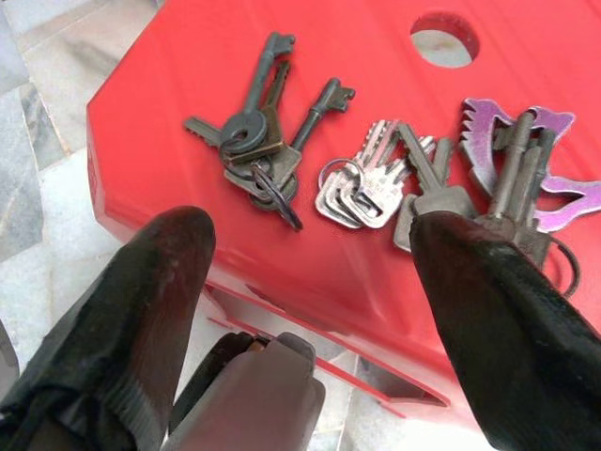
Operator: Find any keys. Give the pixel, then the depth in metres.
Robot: (376,184), 0.14 metres
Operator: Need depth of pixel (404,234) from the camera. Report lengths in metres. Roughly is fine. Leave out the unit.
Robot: 0.13
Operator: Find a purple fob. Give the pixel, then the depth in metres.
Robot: (563,188), 0.13 metres
